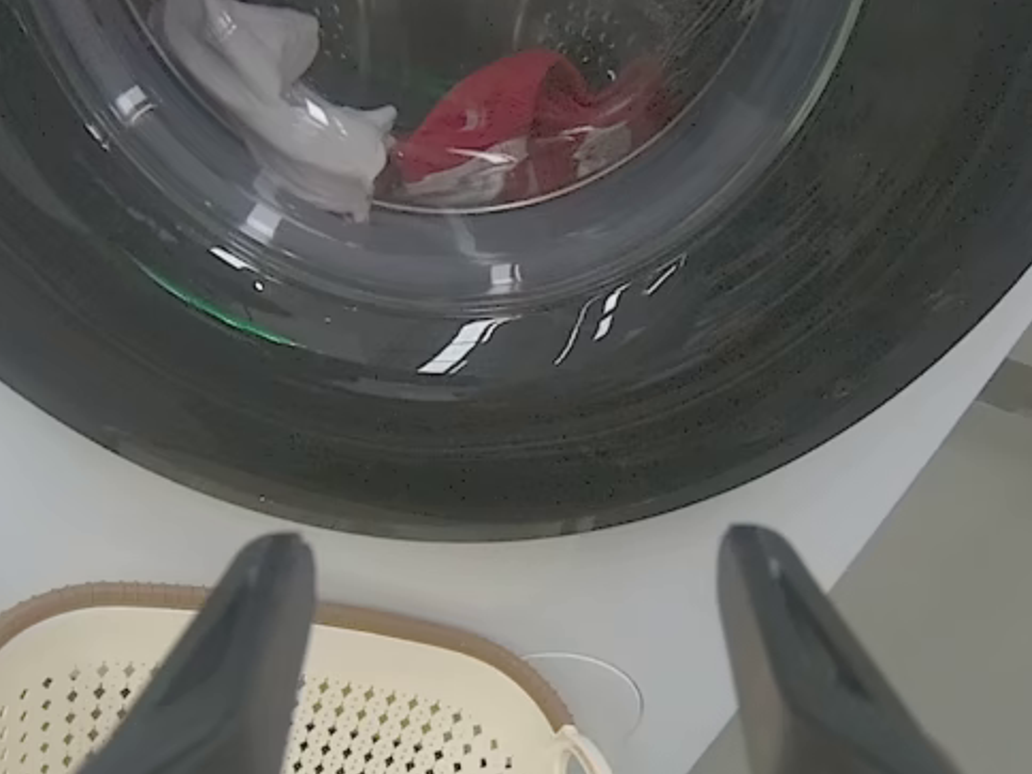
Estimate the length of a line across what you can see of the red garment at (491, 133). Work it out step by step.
Physical size: about 12.7 cm
Edges: (394, 158), (661, 92)
Apparent size = sqrt((661 - 394)^2 + (158 - 92)^2) = 275 px
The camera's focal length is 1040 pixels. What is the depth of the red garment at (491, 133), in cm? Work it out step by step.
Depth = focal length * physical size / apparent size = 1040 * 12.7 / 275 = 48.0 cm
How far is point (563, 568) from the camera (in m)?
0.534
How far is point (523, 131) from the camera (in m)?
0.500
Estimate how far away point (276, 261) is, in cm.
43.0
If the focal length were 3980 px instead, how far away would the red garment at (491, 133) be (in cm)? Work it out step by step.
Depth = focal length * physical size / apparent size = 3980 * 12.7 / 275 = 183.8 cm
